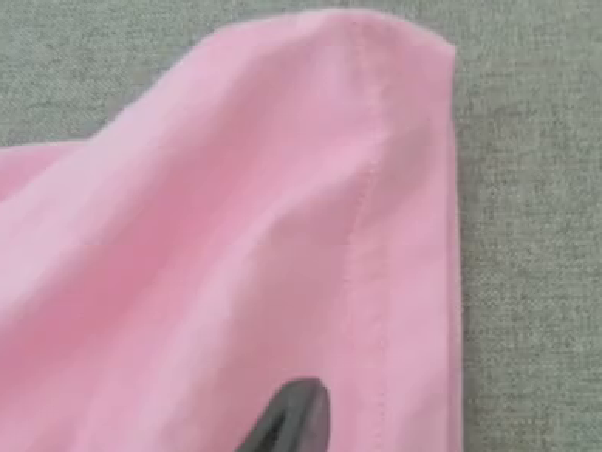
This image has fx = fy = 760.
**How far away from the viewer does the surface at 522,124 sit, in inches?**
Its depth is about 6.6 in.

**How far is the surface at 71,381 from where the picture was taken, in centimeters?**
That's 15.2 cm.

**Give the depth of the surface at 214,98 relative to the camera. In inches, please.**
6.3 in.

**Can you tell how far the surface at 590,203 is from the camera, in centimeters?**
It's 15.1 cm away.

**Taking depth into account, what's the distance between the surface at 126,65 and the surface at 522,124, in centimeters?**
Roughly 9.9 cm.

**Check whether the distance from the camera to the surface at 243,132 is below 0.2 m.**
Yes.

